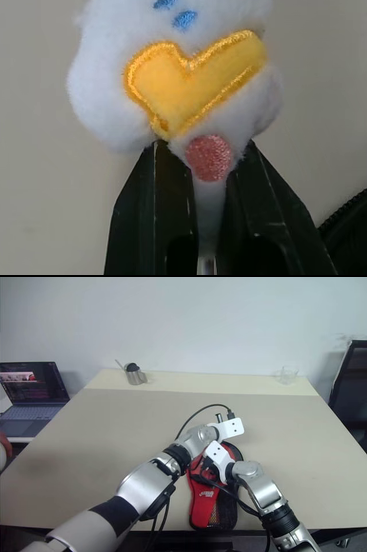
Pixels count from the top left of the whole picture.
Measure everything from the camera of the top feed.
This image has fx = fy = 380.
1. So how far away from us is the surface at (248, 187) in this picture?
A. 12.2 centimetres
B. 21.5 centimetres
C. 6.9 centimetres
C.
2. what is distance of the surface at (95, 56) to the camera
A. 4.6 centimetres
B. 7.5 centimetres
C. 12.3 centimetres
B.
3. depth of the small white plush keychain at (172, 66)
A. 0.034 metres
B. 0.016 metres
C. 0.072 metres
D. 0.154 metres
C.
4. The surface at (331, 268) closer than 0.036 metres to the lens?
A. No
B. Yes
A.
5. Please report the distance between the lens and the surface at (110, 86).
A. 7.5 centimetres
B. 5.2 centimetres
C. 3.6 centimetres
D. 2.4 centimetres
A.
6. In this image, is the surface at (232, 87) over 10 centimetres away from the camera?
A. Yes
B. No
B.
